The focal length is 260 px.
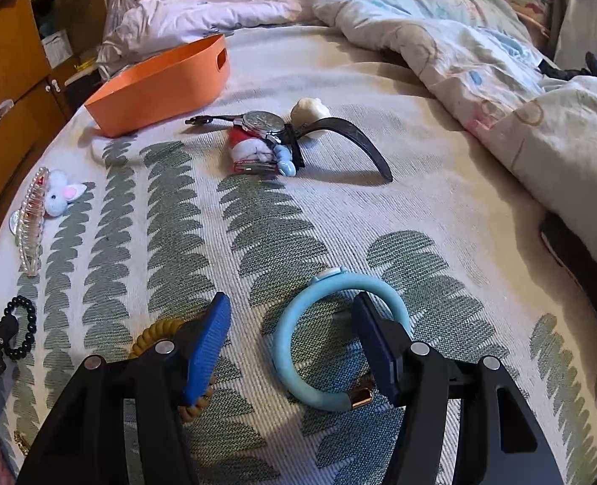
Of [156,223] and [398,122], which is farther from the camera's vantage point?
[398,122]

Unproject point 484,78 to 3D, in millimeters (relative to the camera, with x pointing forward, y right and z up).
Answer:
(192, 210, 179)

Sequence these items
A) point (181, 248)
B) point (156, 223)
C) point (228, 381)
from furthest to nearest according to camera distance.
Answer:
point (156, 223) > point (181, 248) > point (228, 381)

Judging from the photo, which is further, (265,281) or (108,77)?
(108,77)

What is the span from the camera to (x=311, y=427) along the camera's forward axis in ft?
0.289

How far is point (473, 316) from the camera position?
113 mm

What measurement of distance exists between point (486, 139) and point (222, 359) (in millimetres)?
271

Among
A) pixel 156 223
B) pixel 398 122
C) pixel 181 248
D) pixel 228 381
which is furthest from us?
pixel 398 122

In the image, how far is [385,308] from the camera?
0.117m

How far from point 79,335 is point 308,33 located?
671mm

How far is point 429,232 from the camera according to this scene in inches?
5.82

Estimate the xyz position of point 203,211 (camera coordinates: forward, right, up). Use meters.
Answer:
(0.171, -0.066, 0.021)

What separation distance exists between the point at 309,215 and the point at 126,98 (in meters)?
0.258

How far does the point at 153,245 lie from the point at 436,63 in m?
0.352

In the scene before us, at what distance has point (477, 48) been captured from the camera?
20.7 cm

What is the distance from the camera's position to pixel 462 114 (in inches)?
8.17

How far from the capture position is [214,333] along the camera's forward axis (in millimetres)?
94

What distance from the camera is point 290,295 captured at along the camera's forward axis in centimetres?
12.2

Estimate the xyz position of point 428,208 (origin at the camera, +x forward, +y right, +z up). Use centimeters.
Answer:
(16.1, 8.8, 2.2)

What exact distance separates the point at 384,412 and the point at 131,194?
250 mm

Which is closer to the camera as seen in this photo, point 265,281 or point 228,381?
point 228,381

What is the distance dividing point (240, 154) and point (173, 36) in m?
0.637

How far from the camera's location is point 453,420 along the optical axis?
8.5 centimetres
